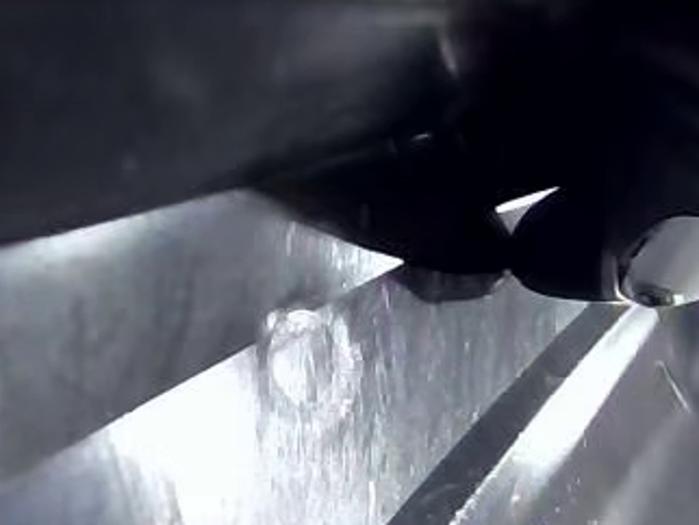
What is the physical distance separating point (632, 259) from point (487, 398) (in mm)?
49

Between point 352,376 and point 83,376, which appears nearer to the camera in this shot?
point 83,376

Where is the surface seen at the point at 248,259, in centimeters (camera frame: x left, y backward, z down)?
(1.4, -9.0, 0.0)

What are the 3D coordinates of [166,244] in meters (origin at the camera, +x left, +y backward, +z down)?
(0.022, -0.082, -0.002)

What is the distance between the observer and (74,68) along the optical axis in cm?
6.9

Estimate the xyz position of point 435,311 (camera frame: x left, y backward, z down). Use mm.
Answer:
(-14, -111, 8)

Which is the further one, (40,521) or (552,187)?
(552,187)

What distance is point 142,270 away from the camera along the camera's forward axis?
8.0 cm

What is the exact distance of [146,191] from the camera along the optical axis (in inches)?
3.03

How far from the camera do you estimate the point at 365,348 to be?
0.10 meters

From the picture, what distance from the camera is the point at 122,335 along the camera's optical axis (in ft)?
0.26

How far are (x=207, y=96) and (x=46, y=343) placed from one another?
0.107 ft

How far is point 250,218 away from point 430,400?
46 mm

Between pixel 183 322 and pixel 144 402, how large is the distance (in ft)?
0.04

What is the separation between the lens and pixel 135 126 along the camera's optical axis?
0.07 meters

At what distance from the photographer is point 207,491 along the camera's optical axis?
85 mm

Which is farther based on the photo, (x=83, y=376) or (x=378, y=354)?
(x=378, y=354)

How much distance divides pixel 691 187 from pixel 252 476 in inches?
2.62

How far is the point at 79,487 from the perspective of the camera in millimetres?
75

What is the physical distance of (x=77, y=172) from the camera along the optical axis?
0.237 feet

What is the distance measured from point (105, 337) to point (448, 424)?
70 mm
